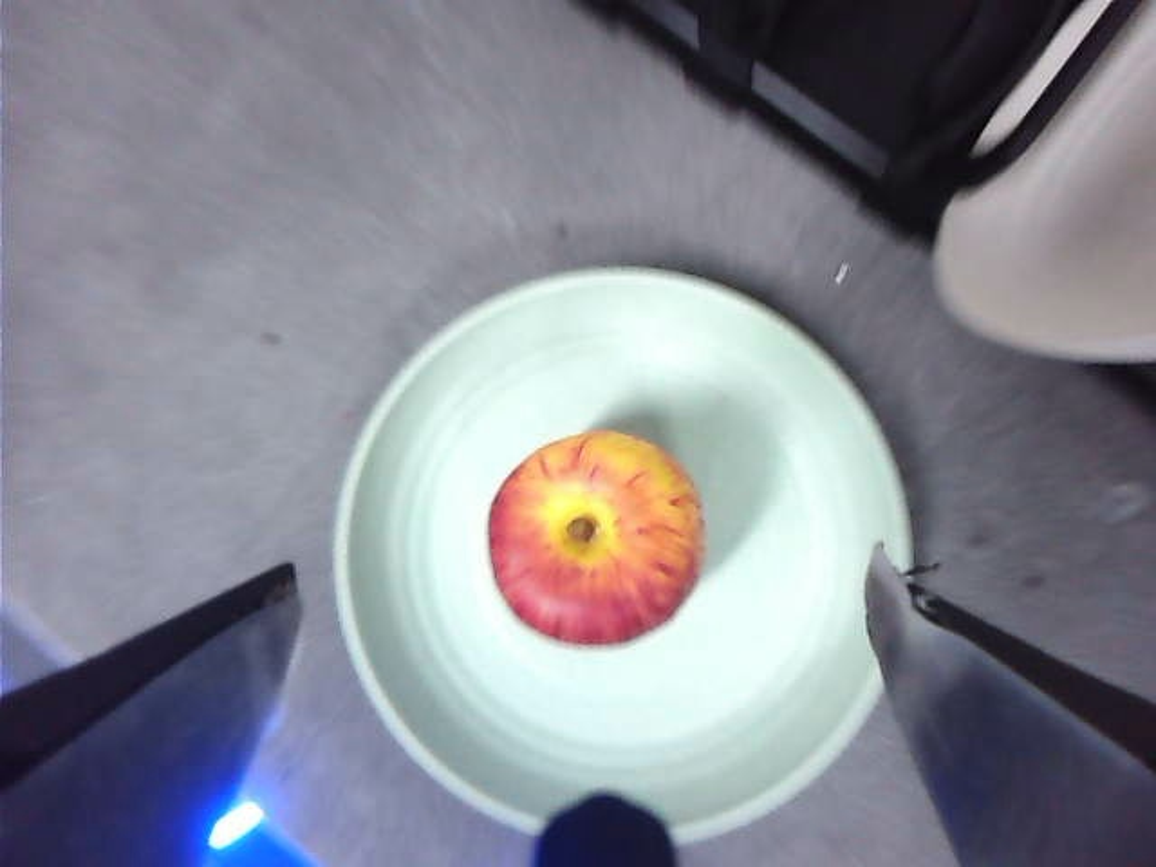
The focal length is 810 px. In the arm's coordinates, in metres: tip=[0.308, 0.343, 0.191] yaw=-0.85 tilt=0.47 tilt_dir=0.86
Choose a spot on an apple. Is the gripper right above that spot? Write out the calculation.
Apple: at (596, 519)
Going straight down, the gripper lands at: (614, 553)
Gap right in the picture ≈ -0.006 m
Gap up in the picture ≈ 0.010 m
Picture right, in the arm's axes = (cos(yaw), sin(yaw)) = (cos(-0.85), sin(-0.85)) = (0.660, -0.751)
Picture up, in the arm's axes = (-sin(yaw), cos(yaw)) = (0.751, 0.660)
Move = gap right * picture right + gap up * picture up = -0.006 * (0.660, -0.751) + 0.010 * (0.751, 0.660) = (0.004, 0.011) m
Target = tip + move = (0.308, 0.343) + (0.004, 0.011) = (0.312, 0.354) m
Length of the move = sqrt(0.004^2 + 0.011^2) = 0.012 m
Lined up (within 0.02 m)? 0.012 < 0.02, so yes
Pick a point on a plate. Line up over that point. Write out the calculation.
Plate: at (708, 717)
Going straight down, the gripper lands at: (614, 553)
Gap right in the picture ≈ 0.032 m
Gap up in the picture ≈ -0.062 m
Picture right, in the arm's axes = (cos(yaw), sin(yaw)) = (cos(-0.85), sin(-0.85)) = (0.660, -0.751)
Picture up, in the arm's axes = (-sin(yaw), cos(yaw)) = (0.751, 0.660)
Move = gap right * picture right + gap up * picture up = 0.032 * (0.660, -0.751) + (-0.062) * (0.751, 0.660) = (-0.025, -0.065) m
Target = tip + move = (0.308, 0.343) + (-0.025, -0.065) = (0.283, 0.278) m
Length of the move = sqrt((-0.025)^2 + (-0.065)^2) = 0.070 m
Lined up before moving (within 0.02 m)? 0.070 >= 0.02, so no
